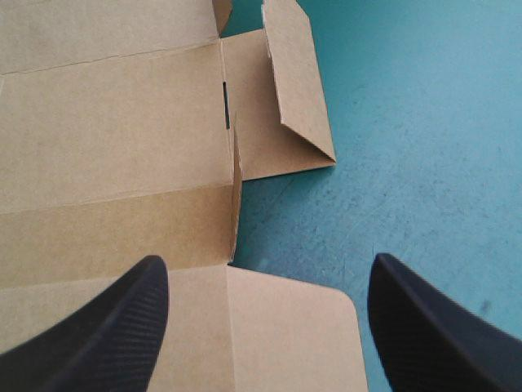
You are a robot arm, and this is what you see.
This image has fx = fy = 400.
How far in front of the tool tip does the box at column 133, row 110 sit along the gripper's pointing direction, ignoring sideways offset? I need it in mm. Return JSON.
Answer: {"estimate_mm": 344}
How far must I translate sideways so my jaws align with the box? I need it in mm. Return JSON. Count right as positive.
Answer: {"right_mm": -144}
